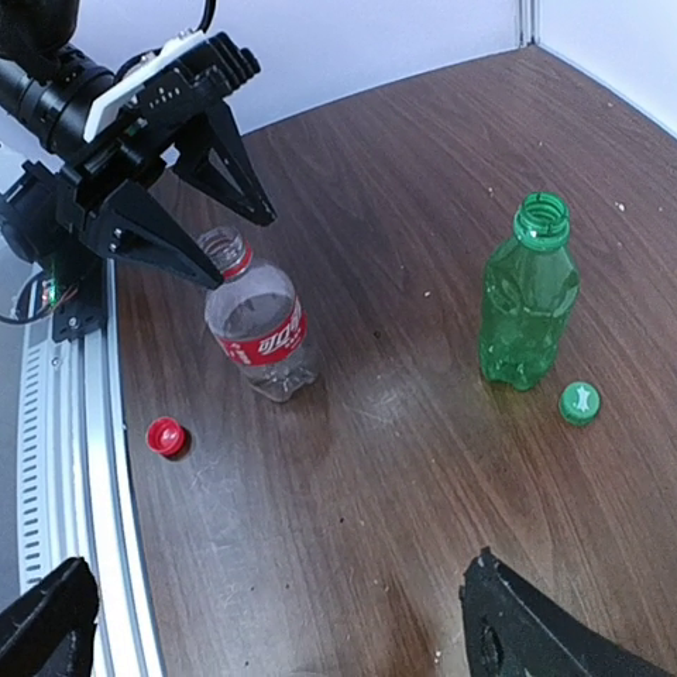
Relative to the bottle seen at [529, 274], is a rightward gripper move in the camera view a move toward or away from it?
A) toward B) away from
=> A
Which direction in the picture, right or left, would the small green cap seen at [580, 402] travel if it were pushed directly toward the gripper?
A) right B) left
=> B
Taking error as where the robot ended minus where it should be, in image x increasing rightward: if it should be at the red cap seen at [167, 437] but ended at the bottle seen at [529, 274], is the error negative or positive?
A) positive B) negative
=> A
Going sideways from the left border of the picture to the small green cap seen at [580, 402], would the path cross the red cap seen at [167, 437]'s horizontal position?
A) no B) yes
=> B
